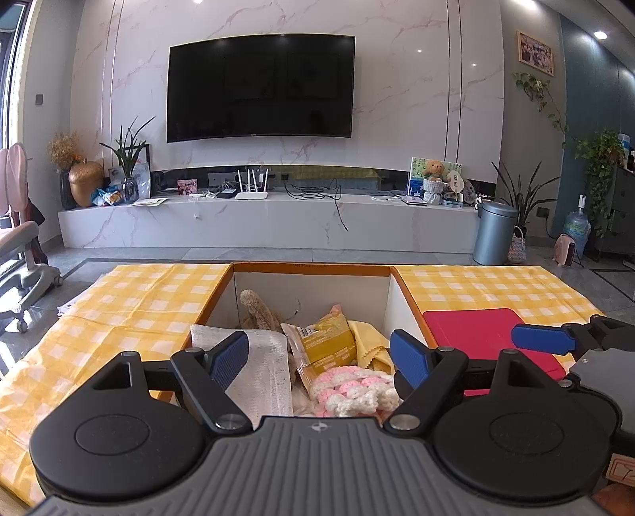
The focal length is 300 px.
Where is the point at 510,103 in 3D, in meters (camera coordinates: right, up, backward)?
(1.403, 1.192, -1.582)

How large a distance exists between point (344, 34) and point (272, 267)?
178.0cm

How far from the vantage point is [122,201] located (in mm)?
1616

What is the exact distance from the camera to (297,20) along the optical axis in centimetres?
135.6

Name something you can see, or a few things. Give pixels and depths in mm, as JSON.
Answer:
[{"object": "yellow snack packet", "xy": [328, 337], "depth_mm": 295}, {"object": "yellow checked cloth", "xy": [488, 290], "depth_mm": 532}, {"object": "grey bin", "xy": [494, 232], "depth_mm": 1527}, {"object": "orange-rimmed cardboard box", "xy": [310, 269], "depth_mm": 360}, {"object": "marble TV bench", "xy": [270, 218], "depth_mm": 1649}, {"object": "red lid", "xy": [484, 334], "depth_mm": 231}]

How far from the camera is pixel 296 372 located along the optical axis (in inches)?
10.89

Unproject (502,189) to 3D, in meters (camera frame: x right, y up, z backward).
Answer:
(1.360, 0.566, -1.840)

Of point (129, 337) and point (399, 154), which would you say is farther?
point (399, 154)

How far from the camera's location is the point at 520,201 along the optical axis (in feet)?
5.60

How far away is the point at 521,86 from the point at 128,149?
2809mm

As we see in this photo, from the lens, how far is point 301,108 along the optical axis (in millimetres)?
1529

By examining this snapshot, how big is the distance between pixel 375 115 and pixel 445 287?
57.72 inches

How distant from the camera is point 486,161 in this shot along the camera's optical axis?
175.7 centimetres

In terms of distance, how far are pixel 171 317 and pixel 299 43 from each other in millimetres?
1655

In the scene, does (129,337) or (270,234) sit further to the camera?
(270,234)

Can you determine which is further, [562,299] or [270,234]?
[270,234]

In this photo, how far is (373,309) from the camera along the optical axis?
38.2 cm

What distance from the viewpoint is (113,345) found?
345 mm
